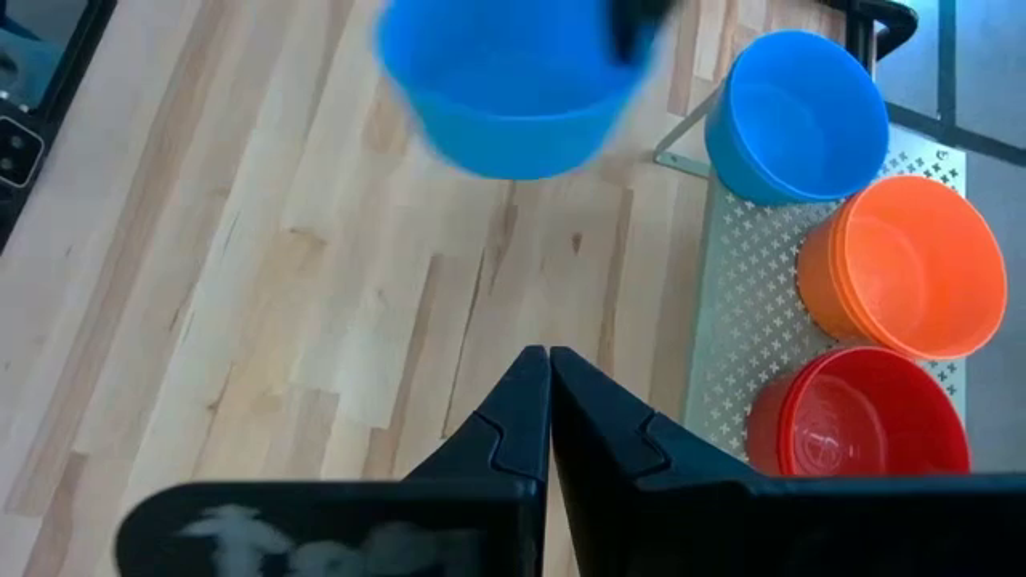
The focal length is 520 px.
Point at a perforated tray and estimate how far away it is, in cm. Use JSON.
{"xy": [757, 338], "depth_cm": 35.9}
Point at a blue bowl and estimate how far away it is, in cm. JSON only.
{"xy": [795, 125], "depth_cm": 38.4}
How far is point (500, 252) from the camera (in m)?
0.479
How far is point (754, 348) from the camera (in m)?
0.358
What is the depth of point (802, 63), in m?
0.363
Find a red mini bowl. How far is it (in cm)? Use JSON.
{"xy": [856, 417], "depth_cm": 34.5}
